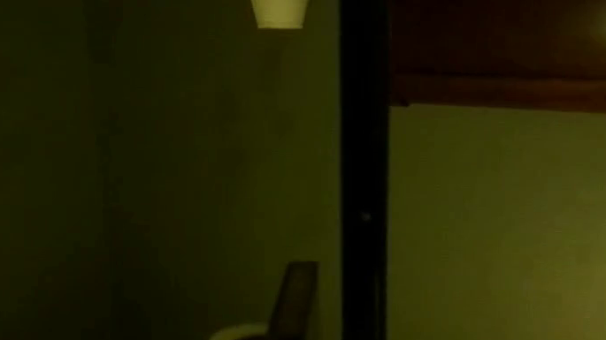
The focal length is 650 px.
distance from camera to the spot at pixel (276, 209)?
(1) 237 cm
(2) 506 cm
1

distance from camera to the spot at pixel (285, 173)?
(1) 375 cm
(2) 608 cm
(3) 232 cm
3

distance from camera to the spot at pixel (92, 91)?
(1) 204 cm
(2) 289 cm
2

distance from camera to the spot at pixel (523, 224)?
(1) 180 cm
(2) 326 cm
1

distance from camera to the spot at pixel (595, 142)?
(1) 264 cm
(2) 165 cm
2

